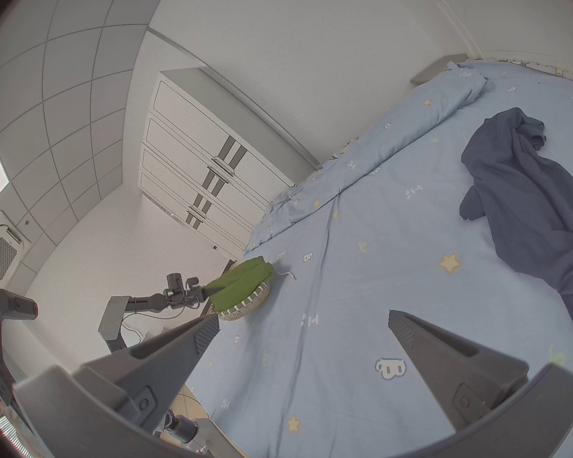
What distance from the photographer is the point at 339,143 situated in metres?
1.577

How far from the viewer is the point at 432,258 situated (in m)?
0.264

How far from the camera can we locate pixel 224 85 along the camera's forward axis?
55.49 inches

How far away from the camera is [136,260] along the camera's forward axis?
105.93 inches

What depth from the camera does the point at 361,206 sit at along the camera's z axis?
1.839 feet

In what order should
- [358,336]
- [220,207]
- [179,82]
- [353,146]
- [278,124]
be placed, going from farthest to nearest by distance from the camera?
1. [220,207]
2. [278,124]
3. [179,82]
4. [353,146]
5. [358,336]

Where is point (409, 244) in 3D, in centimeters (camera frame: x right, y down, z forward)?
(25.7, 3.4, 32.5)

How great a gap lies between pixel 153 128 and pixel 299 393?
2.118 m

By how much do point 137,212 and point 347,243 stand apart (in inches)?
158.35

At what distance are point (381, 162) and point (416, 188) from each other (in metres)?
0.265

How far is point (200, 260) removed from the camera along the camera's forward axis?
11.010ft

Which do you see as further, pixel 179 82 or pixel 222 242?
pixel 222 242

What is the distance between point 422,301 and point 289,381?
330mm

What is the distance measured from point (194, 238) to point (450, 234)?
150.56 inches

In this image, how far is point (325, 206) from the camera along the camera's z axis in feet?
2.576

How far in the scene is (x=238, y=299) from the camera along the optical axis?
570mm

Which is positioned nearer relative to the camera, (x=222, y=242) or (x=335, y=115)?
(x=335, y=115)

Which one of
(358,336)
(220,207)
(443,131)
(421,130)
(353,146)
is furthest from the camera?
(220,207)

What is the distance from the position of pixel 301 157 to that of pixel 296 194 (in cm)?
80.7

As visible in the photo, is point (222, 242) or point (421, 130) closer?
point (421, 130)

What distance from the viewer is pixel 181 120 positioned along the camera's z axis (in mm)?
1249

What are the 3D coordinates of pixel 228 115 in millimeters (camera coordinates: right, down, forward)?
(-484, -914, 1273)

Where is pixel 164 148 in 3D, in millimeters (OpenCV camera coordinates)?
(-1217, -781, 1490)
